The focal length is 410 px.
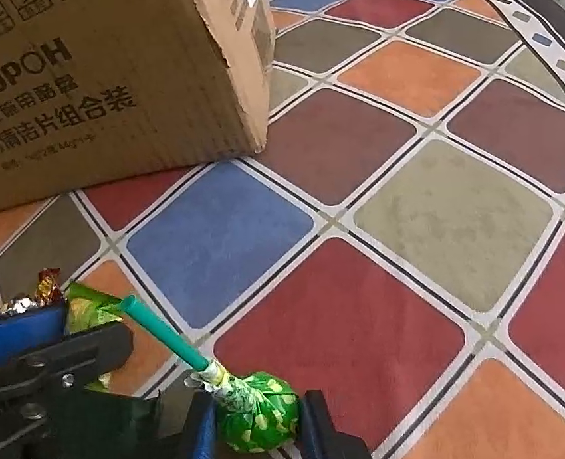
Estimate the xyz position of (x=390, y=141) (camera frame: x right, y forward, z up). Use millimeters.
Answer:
(51, 188, 43)

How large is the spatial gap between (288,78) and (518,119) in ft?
0.443

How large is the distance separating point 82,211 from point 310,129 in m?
0.131

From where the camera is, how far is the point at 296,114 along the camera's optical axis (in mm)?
215

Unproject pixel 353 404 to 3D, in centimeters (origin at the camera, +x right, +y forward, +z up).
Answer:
(2.3, 11.9, -5.4)

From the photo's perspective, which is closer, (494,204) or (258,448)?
(258,448)

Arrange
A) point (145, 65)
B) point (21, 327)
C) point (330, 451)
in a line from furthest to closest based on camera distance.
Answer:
point (145, 65), point (21, 327), point (330, 451)

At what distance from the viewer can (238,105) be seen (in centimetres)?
17.2

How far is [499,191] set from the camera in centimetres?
15.8

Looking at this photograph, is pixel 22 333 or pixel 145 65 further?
pixel 145 65

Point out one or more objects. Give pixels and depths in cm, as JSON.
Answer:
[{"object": "green lollipop", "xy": [258, 412], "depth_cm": 10.4}]

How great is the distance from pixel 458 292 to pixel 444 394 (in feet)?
0.122

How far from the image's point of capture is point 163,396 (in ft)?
0.439

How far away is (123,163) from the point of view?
0.661 ft

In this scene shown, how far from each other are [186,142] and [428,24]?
200 millimetres

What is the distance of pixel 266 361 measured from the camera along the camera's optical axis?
13.5cm

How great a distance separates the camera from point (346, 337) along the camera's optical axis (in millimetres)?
134

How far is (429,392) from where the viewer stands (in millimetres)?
116
